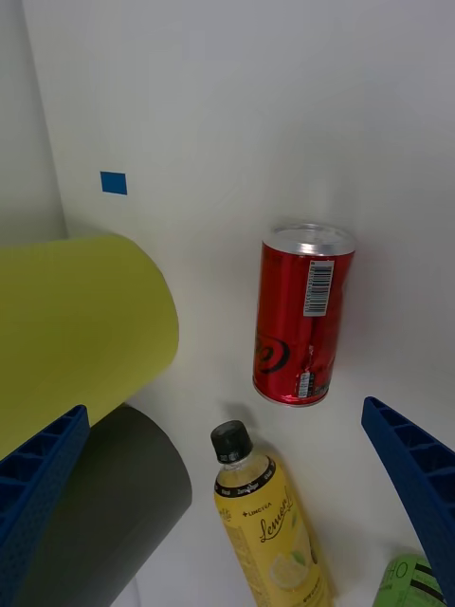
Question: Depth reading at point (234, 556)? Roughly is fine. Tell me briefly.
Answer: Approximately 0.43 m.

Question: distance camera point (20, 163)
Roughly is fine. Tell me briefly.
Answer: 0.38 m from the camera.

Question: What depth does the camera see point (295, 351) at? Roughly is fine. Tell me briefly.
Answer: Depth: 0.22 m.

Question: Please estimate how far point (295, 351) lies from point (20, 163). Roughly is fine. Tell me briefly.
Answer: Just about 0.34 m.

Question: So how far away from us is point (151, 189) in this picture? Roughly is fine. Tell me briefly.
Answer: About 0.32 m.

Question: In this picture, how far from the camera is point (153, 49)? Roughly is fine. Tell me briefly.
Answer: It's about 0.27 m away.

